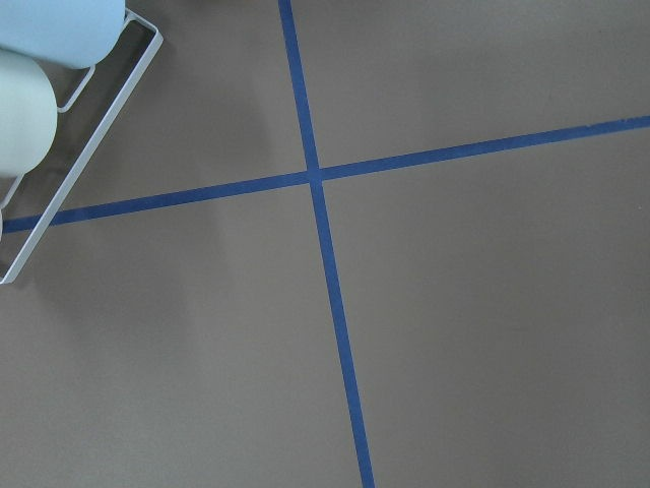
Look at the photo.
Give me the depth of the surface at column 341, row 315. Roughly is fine.
=> 39 cm.
In this picture, how far from the camera is the surface at column 407, row 427? Roughly is fine.
=> 40 cm.
Depth estimate for the surface at column 104, row 313, please. Roughly is fine.
=> 38 cm.
Can you tell how far the surface at column 591, row 37 is from the camera? Roughly is fine.
=> 41 cm.
